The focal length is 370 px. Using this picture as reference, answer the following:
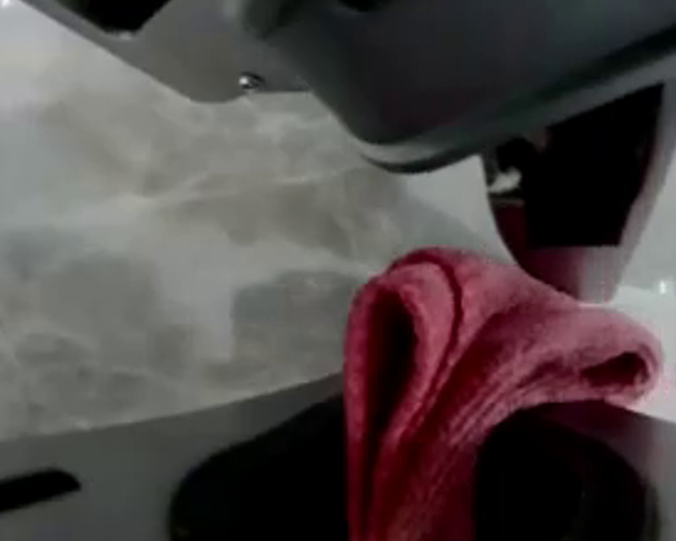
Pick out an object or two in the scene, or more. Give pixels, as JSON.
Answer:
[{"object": "folded red cloth", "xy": [465, 352]}]

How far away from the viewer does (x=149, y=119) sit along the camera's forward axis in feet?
0.406

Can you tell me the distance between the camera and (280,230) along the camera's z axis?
126 millimetres

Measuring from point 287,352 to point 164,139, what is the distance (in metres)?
0.084

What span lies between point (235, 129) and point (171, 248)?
46mm

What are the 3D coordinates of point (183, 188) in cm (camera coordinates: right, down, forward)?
(-5.3, -2.6, 12.4)

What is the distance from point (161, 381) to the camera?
0.387 feet

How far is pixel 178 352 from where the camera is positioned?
119 millimetres

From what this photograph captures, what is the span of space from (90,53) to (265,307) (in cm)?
12.1

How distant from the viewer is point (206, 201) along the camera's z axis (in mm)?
124

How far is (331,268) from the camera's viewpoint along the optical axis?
5.02 inches

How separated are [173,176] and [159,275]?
3.3 centimetres

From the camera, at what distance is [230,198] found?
0.411ft

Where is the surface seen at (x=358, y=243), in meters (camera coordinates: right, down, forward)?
(0.007, -0.009, 0.129)

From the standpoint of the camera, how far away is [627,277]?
14.1cm
